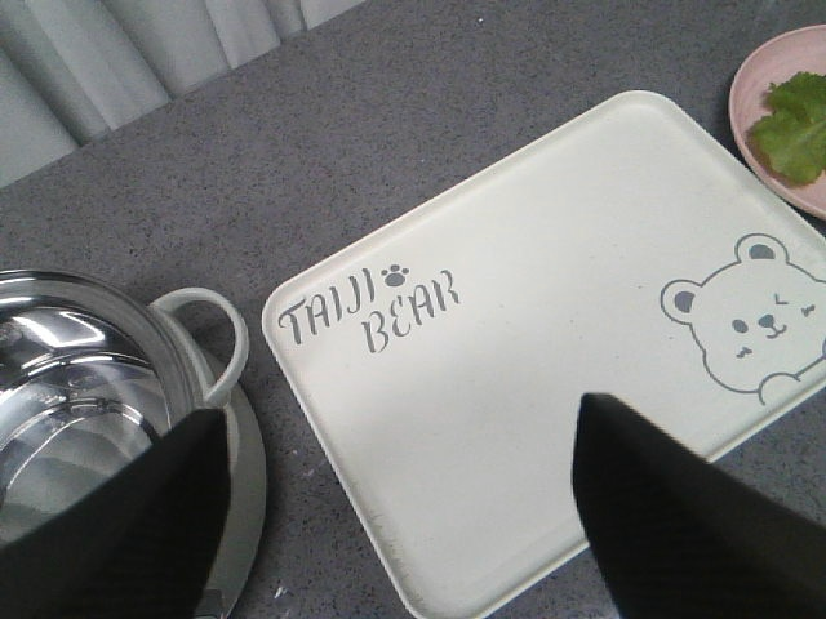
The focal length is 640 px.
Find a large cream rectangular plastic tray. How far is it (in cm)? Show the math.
Pixel: (440, 383)
Endpoints: (338, 475), (796, 215)
Span in the image = sqrt((796 - 338)**2 + (475 - 215)**2) = 527 px
Physical span ~ 37.7 cm
Distance from the camera = focal length * physical span / span in the image = 640 * 37.7 / 527 = 45.8 cm
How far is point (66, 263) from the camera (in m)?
0.546
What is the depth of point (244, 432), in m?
0.394
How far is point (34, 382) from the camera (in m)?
0.438
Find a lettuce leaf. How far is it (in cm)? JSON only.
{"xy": [790, 136], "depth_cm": 49.6}
